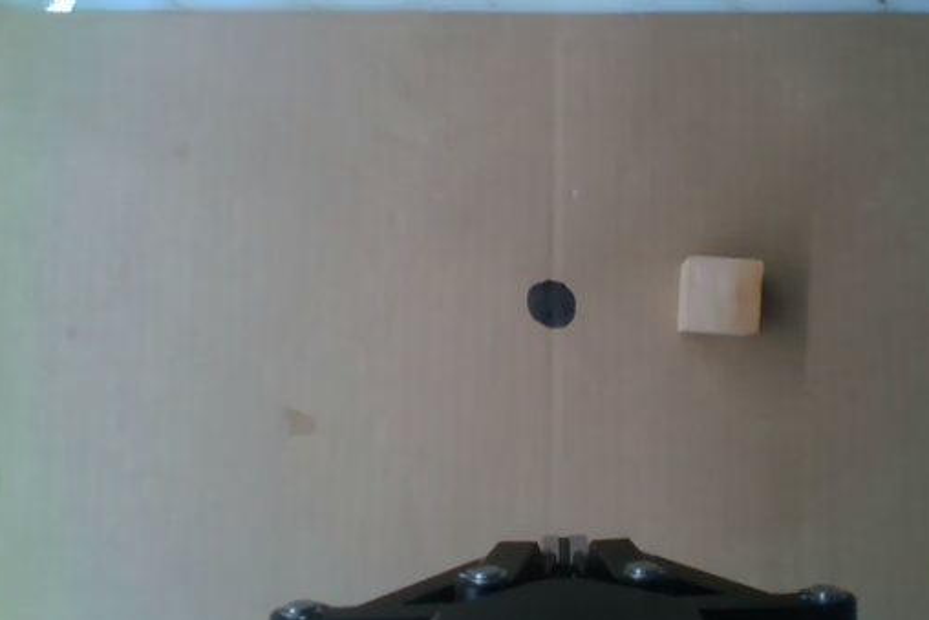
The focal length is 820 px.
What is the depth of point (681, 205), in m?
0.359
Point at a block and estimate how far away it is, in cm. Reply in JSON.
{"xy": [717, 280], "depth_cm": 33.1}
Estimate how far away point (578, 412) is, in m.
0.353
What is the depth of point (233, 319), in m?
0.355
